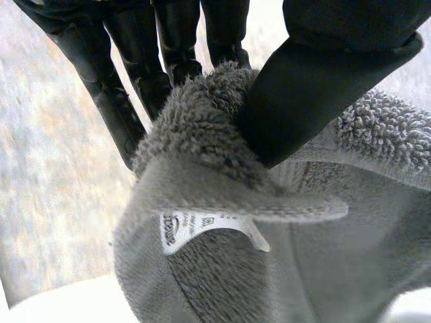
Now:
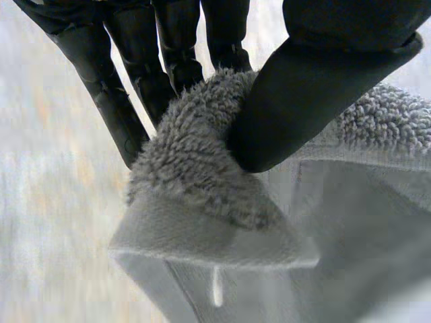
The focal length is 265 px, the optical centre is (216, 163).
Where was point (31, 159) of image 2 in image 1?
[42, 84]
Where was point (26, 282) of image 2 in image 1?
[36, 179]
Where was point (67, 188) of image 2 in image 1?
[70, 113]
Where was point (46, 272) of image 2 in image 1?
[51, 174]
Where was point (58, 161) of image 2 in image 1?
[64, 90]
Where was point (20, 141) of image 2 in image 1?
[32, 68]
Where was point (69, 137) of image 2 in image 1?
[74, 71]
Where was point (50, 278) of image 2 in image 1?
[54, 179]
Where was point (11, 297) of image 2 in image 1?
[25, 187]
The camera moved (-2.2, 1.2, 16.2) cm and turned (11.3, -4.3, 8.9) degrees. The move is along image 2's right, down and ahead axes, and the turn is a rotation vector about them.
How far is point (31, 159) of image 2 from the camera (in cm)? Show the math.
In image 1: (42, 84)
Lens distortion: small
Without the rotation = (42, 84) rotated by (-11.3, 4.3, -8.9) degrees = (68, 164)
Shift in x = 68 - 31 = 37 px
Pixels from centre = 68 - 216 = -148 px
Depth = (focal length * move right - pixels from centre * move ahead) / shift = (265 * (-2.2) - (-148) * 16.2) / 37 = (-583 - (-2397.6)) / 37 = 1814.6 / 37 = 49.0 cm
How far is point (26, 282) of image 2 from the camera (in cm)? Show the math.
In image 1: (36, 179)
Lens distortion: small
Without the rotation = (36, 179) rotated by (-11.3, 4.3, -8.9) degrees = (66, 257)
Shift in x = 66 - 26 = 40 px
Pixels from centre = 66 - 216 = -150 px
Depth = (focal length * move right - pixels from centre * move ahead) / shift = (265 * (-2.2) - (-150) * 16.2) / 40 = (-583 - (-2430)) / 40 = 1847 / 40 = 46.2 cm
